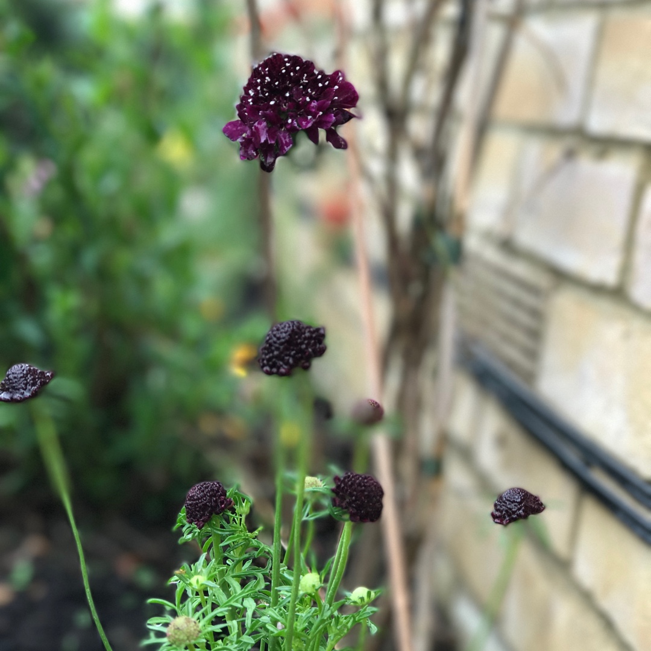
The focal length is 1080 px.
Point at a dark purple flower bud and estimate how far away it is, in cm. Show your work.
Location: (289, 107)
Edge pixels: (226, 136), (349, 81)
Apparent size = √((349 - 226)² + (136 - 81)²) = 135 px
True size ≈ 5.7 cm
Depth = focal length × true size / apparent size = 1080 × 5.7 / 135 = 45.6 cm
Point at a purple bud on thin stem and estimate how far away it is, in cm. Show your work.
Location: (515, 506)
Edge pixels: (490, 513), (539, 500)
Apparent size = √((539 - 490)² + (513 - 500)²) = 51 px
True size ≈ 2.3 cm
Depth = focal length × true size / apparent size = 1080 × 2.3 / 51 = 48.7 cm
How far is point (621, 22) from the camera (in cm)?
67.2
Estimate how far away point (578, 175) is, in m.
0.73
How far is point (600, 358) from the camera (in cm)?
69.3
